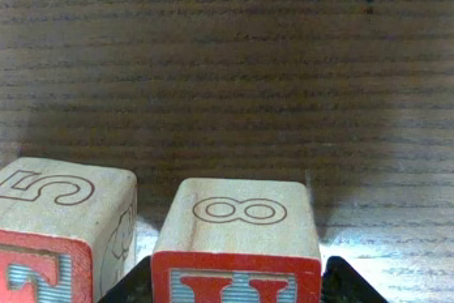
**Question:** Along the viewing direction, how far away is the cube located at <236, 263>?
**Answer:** Approximately 73mm

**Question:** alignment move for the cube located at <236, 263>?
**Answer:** Right by 1mm and up by 20mm

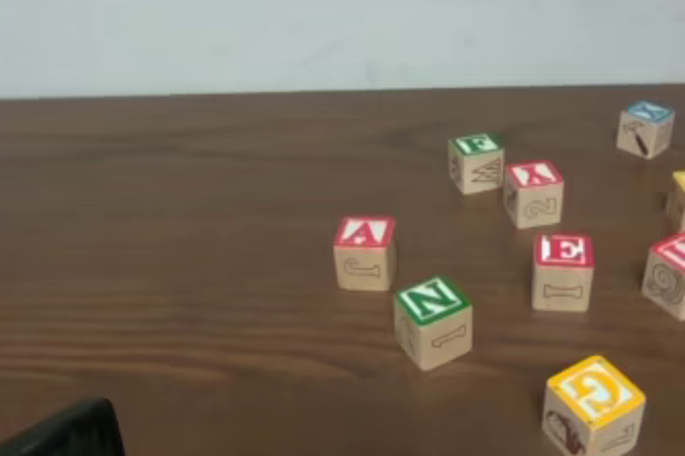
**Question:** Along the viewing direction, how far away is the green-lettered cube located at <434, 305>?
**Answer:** Approximately 319mm

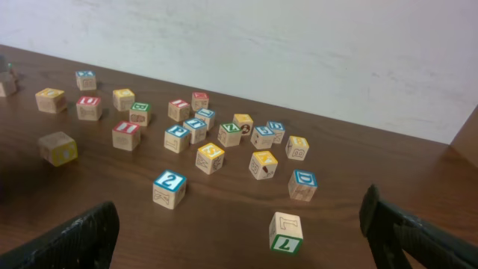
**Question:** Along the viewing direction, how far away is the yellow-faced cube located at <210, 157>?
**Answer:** Approximately 343mm

